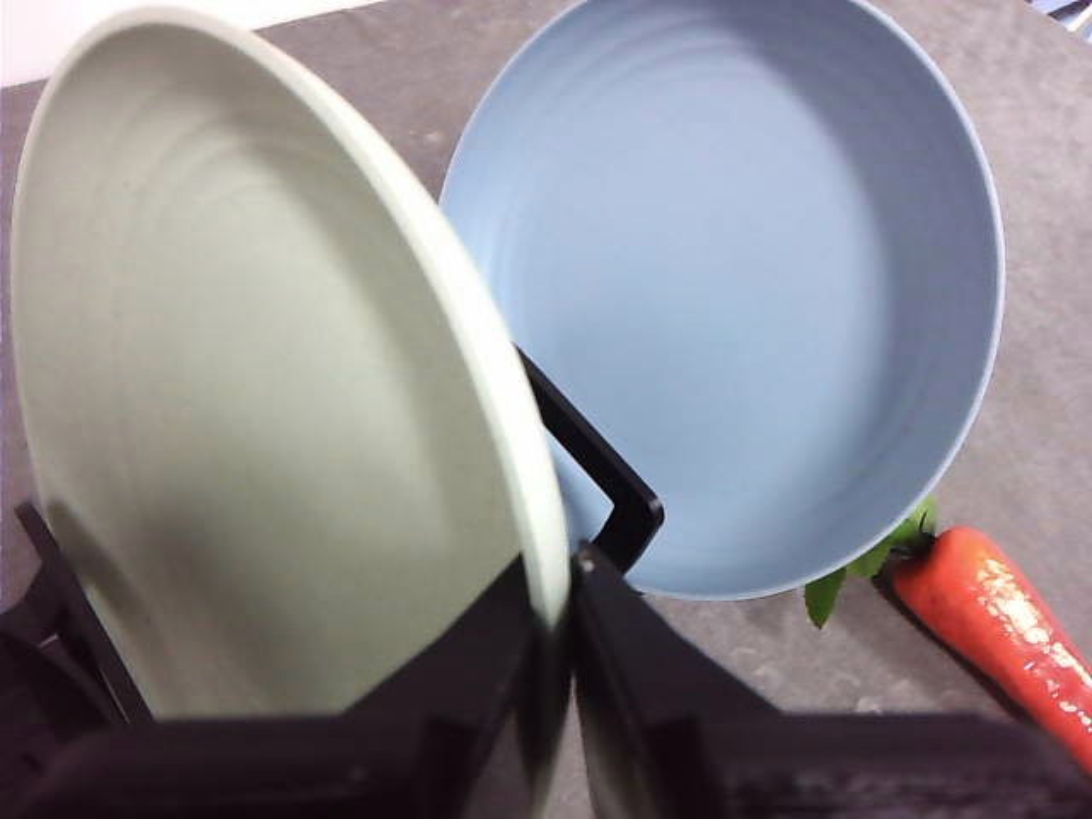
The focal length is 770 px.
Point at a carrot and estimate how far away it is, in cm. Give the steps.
Location: (964, 589)
Endpoints: (988, 673), (1050, 612)
Size in the image = √((1050 - 988)² + (673 - 612)²) = 87 px
Actual size ≈ 3.3 cm
Depth = focal length · actual size / size in the image = 770 · 3.3 / 87 = 29.2 cm
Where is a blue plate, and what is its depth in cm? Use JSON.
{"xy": [722, 209], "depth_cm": 26.7}
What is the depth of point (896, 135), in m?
0.223
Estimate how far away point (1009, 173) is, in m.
0.526
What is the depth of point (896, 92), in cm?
21.8
